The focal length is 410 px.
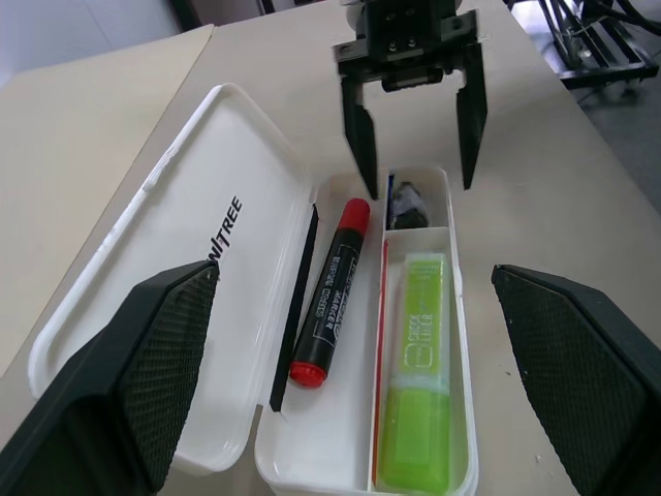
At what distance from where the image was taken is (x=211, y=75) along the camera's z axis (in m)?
0.510

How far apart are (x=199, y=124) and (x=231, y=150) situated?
0.025 metres

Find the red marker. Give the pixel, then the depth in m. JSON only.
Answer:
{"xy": [331, 295], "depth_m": 0.214}

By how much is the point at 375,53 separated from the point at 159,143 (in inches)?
11.47

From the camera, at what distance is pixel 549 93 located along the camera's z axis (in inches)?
12.61

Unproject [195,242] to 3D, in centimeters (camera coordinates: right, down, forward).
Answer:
(-5.8, -0.4, 17.3)

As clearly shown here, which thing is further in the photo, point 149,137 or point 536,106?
point 149,137

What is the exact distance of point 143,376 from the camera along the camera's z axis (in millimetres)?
62

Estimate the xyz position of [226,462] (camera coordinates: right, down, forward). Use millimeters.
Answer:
(-41, 82, 157)

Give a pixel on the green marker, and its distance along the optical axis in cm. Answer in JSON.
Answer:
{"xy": [415, 384], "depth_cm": 17.3}

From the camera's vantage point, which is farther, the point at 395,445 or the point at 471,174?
the point at 471,174

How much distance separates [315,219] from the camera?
0.263 meters

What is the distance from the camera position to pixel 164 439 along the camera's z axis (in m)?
0.070

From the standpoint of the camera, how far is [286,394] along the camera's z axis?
20.3 cm

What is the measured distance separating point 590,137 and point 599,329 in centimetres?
26.6

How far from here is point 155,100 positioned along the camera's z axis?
49.8 centimetres

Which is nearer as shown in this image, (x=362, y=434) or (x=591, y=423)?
(x=591, y=423)

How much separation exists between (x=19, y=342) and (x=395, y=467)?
0.285m

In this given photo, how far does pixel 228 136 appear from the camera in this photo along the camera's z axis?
0.211 meters
